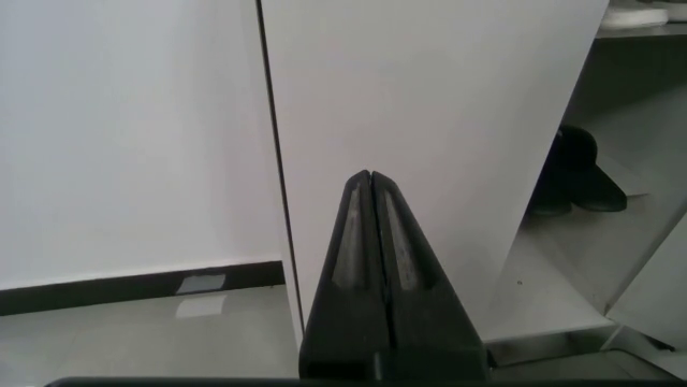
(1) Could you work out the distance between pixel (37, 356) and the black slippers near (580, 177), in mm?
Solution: 889
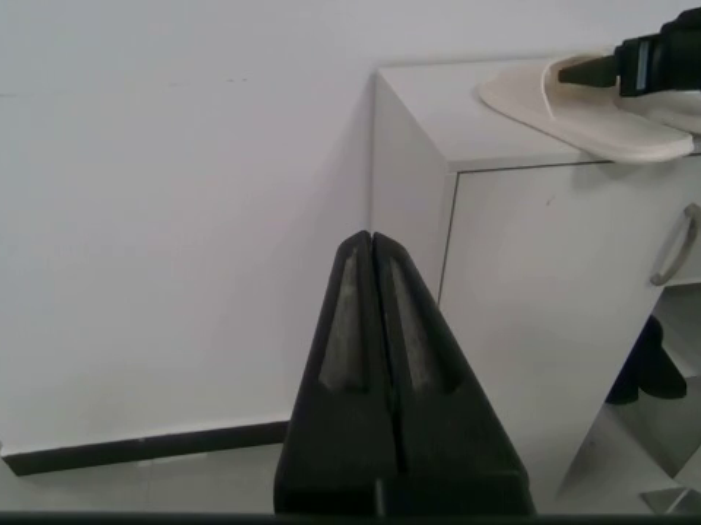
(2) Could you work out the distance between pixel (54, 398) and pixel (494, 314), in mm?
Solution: 783
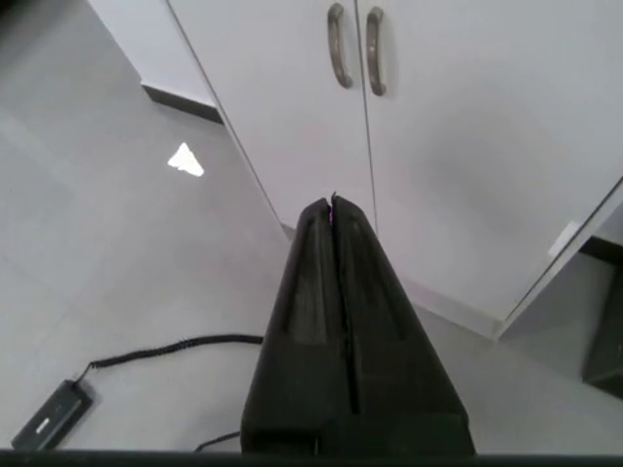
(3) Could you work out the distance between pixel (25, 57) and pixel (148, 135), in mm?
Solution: 753
